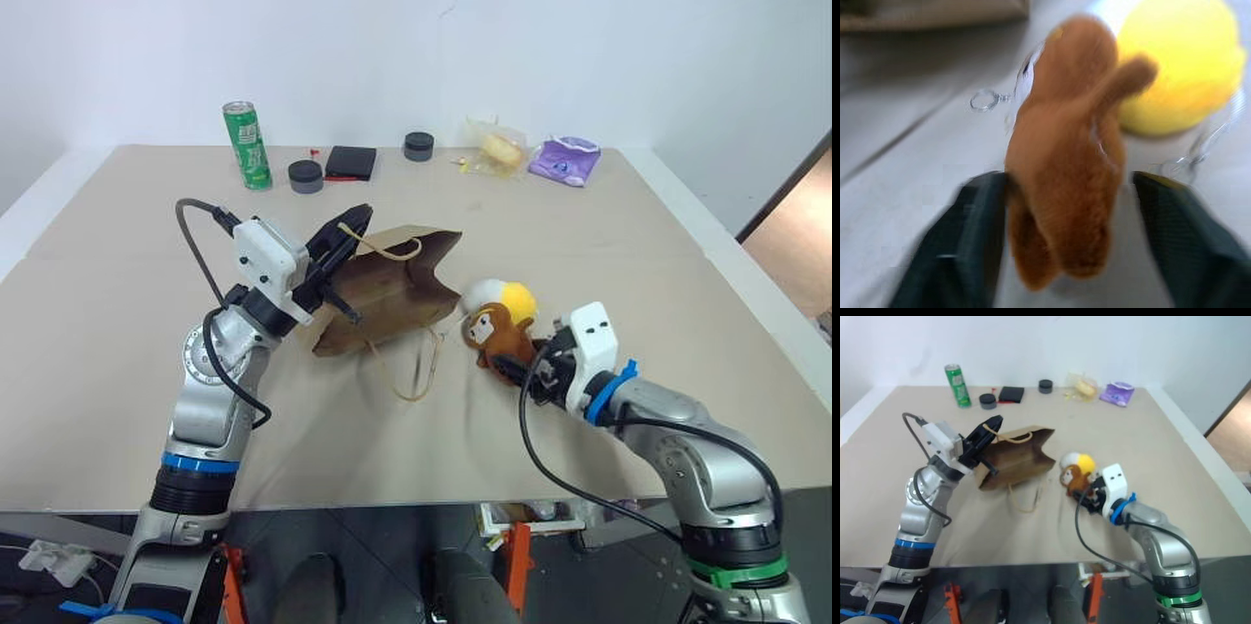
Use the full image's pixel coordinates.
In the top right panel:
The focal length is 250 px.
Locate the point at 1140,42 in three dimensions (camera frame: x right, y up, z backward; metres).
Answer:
(0.041, 0.047, -0.104)

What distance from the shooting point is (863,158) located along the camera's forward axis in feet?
0.494

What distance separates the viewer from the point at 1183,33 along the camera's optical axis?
0.101m

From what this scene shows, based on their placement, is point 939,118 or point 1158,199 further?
point 939,118

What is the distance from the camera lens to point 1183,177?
118 millimetres

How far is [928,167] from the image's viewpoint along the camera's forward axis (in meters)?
0.140

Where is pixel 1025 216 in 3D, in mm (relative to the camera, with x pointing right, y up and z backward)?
(-5, -20, -84)

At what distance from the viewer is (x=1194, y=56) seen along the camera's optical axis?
10.1cm

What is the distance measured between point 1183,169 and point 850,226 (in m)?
0.166

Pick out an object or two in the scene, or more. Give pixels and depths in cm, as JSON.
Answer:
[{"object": "brown monkey", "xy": [1065, 160], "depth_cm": 7.2}]

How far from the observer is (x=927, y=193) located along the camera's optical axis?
5.13 inches

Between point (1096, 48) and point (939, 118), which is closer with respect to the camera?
point (1096, 48)

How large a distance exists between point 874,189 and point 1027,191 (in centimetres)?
10.5

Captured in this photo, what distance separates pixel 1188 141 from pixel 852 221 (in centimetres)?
17.5

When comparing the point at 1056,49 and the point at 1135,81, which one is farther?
the point at 1056,49

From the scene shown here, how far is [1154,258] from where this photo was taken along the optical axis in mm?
80

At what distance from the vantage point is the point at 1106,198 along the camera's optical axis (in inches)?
2.78

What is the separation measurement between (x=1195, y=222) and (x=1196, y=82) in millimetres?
66
